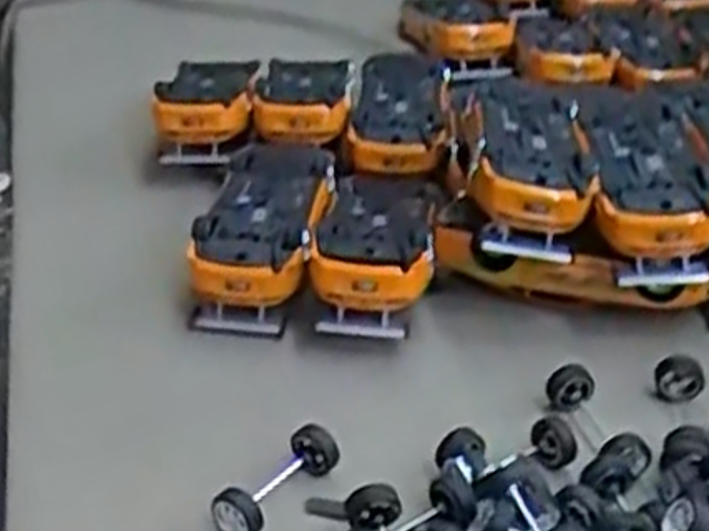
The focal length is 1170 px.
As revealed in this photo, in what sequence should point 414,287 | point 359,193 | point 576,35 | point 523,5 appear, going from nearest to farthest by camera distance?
point 414,287, point 359,193, point 576,35, point 523,5

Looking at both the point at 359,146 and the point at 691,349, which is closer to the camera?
the point at 691,349

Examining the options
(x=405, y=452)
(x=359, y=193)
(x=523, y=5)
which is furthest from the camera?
(x=523, y=5)

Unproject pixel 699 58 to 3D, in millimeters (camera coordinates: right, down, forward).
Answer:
(201, -120, 686)

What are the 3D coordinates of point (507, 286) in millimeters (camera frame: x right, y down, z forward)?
(68, 9, 526)

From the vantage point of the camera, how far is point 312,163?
0.587 m

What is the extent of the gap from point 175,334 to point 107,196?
13.5 centimetres

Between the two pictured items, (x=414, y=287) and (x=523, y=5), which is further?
(x=523, y=5)

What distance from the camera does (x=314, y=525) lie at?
0.431m

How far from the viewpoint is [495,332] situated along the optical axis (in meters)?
0.517

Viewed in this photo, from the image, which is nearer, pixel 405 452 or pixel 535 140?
pixel 405 452

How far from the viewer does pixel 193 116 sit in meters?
0.606

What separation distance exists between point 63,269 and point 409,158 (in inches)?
7.10

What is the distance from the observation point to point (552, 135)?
54.0 cm

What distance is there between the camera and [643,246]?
49.7 cm

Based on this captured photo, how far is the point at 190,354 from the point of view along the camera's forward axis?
51.7 centimetres

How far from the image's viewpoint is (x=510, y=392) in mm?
492

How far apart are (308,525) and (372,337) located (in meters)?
0.104

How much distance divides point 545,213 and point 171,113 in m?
0.207

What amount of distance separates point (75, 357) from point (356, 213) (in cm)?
14.2

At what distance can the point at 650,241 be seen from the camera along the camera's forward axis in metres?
0.495

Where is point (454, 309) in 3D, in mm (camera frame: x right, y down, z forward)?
(44, 20, 524)

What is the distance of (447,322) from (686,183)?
4.63 inches
